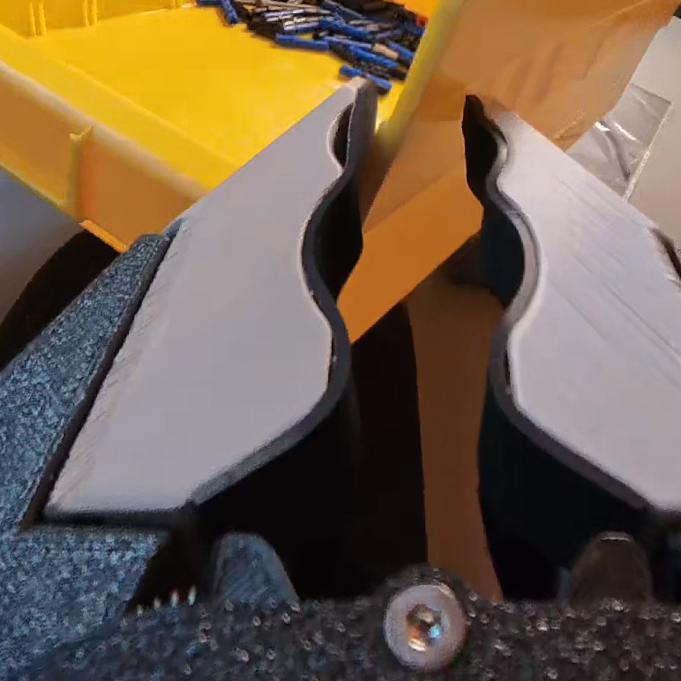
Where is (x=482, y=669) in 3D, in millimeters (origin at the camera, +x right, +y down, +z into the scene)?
(11, 22, 56)

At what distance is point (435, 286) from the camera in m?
0.288

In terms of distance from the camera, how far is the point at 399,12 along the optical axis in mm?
344

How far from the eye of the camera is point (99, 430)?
78 mm

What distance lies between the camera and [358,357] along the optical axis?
242mm

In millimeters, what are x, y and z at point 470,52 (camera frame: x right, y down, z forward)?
(26, -57, 129)

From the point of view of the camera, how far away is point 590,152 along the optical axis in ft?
1.264

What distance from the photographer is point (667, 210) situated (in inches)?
14.17

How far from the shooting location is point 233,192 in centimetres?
10.4

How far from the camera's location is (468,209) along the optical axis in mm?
195

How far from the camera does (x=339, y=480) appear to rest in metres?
0.081

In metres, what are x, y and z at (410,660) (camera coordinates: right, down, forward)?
(0.006, 0.022, 0.058)
